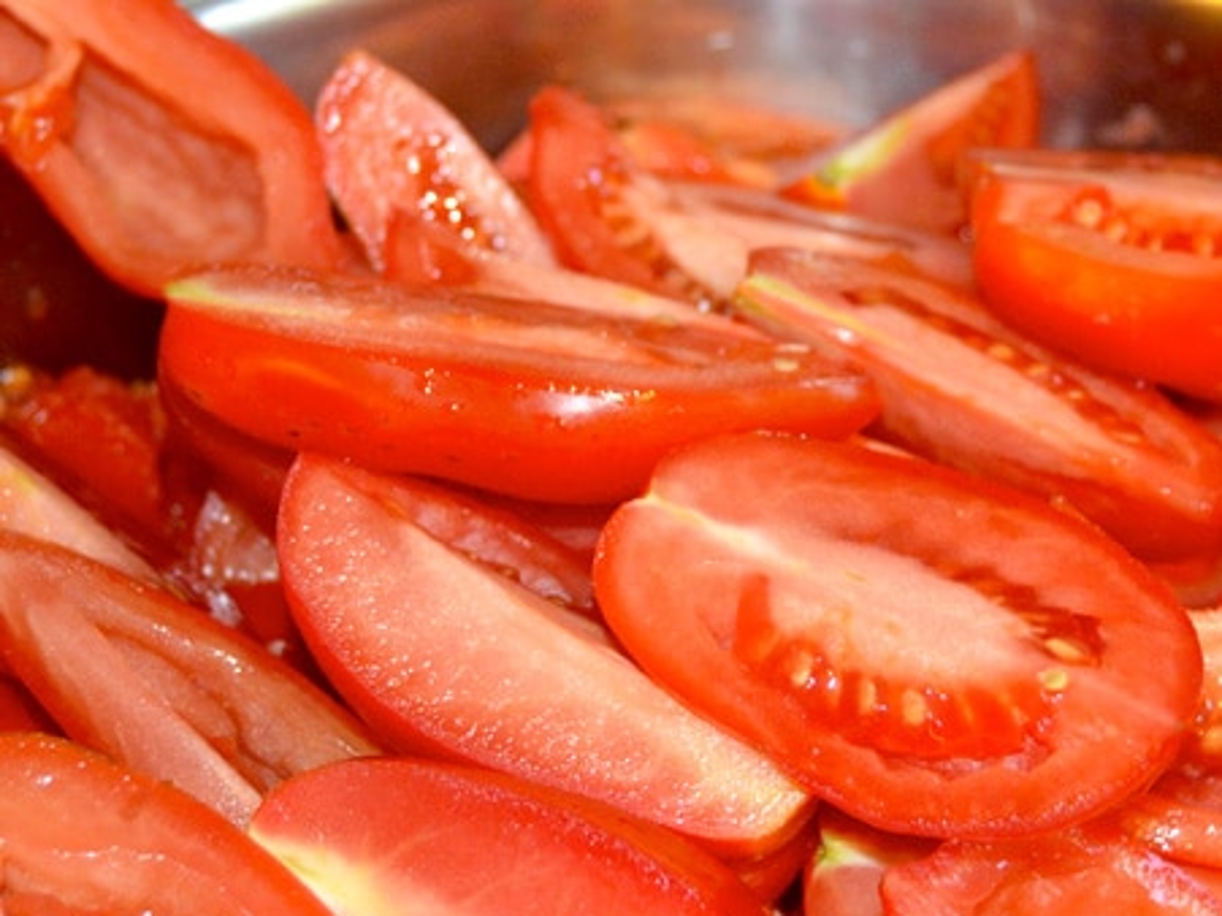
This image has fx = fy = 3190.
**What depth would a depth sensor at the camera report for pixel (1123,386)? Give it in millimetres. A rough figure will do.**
353 millimeters

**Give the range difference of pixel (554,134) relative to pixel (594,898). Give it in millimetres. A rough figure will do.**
100 millimeters

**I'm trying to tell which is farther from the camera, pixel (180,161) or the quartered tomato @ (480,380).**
Pixel (180,161)

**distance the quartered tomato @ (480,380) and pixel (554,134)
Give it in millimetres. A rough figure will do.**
77 millimeters

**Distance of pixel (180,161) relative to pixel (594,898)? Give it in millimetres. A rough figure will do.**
131 millimeters

